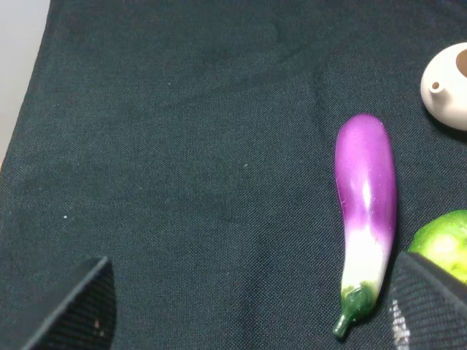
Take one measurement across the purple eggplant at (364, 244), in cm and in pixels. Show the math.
Real span ~ 17.8 cm
Opposite edges: (364, 316), (366, 115)
Apparent span = sqrt((366 - 364)**2 + (316 - 115)**2) = 201 px
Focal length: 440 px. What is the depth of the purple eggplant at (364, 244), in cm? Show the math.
Distance = focal length * real span / apparent span = 440 * 17.8 / 201 = 39.0 cm
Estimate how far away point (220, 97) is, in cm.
46.7
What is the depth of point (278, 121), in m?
0.449
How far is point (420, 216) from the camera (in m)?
0.389
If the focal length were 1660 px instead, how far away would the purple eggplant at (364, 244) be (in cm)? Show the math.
Distance = focal length * real span / apparent span = 1660 * 17.8 / 201 = 147.0 cm
